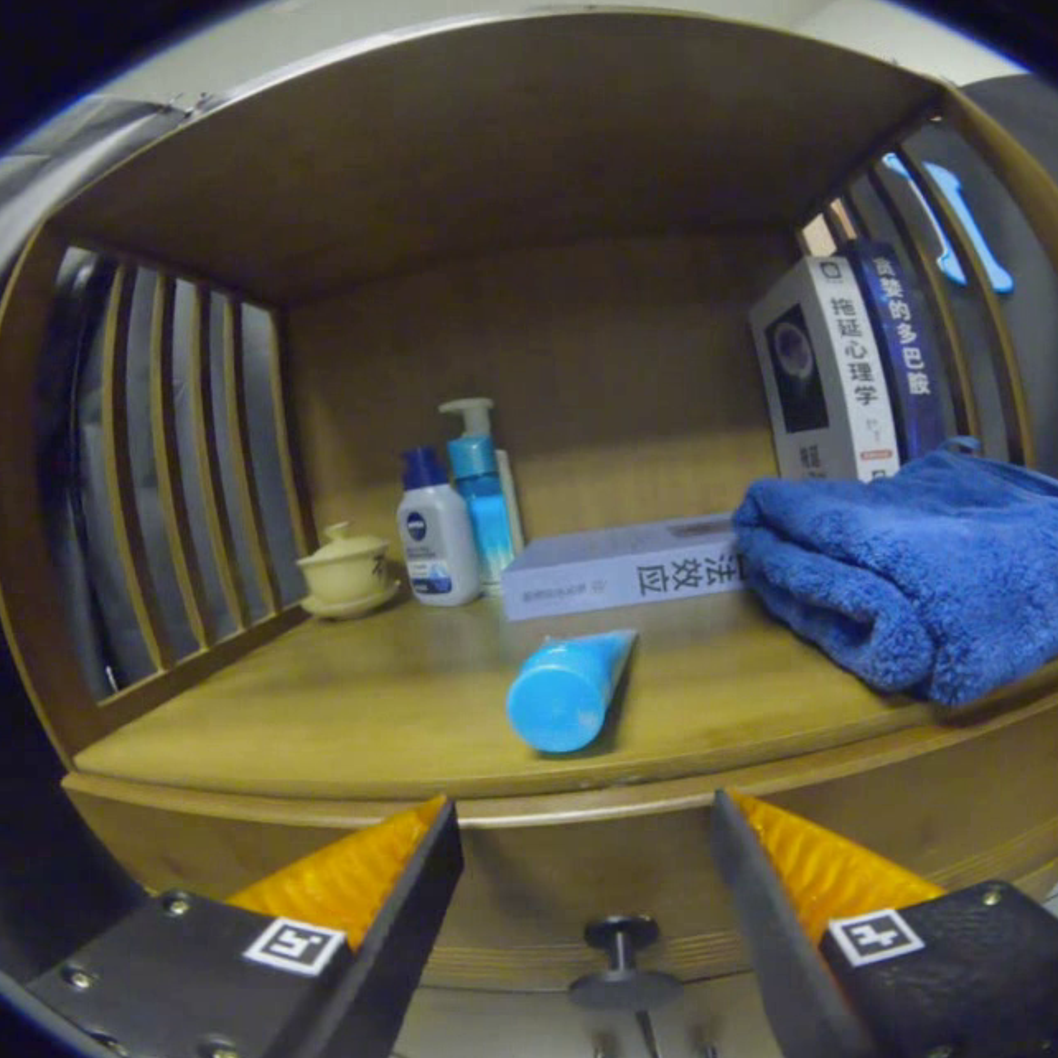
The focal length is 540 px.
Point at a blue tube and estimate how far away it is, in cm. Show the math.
Location: (569, 689)
Edge pixels: (523, 665), (612, 700)
Span in the image = √((612 - 523)² + (700 - 665)²) = 96 px
Actual span ≈ 3.0 cm
Distance = focal length · actual span / span in the image = 540 · 3.0 / 96 = 16.9 cm
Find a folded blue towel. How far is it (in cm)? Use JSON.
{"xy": [950, 562], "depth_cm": 14.5}
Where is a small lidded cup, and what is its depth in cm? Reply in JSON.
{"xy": [346, 567], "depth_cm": 39.8}
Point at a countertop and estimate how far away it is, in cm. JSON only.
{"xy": [315, 712], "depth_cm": 23.2}
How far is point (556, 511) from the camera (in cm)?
48.8
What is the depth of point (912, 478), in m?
0.252
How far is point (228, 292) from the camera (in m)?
0.323
